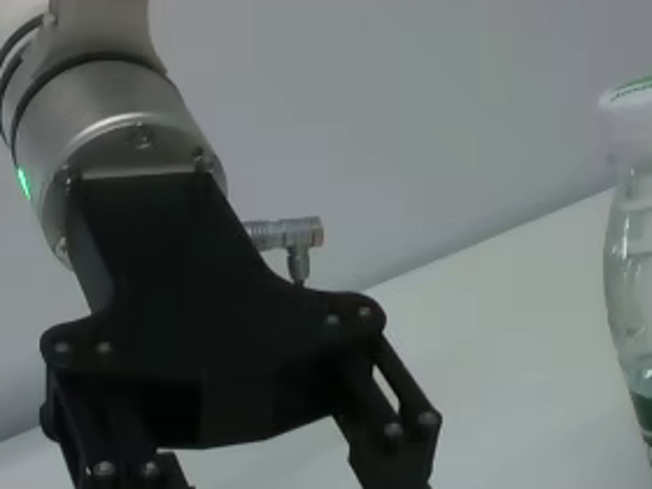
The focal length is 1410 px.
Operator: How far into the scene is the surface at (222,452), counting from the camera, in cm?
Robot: The depth is 74.3 cm.
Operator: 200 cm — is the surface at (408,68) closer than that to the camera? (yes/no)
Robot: yes
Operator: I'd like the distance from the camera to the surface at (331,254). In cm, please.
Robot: Approximately 92.4 cm.
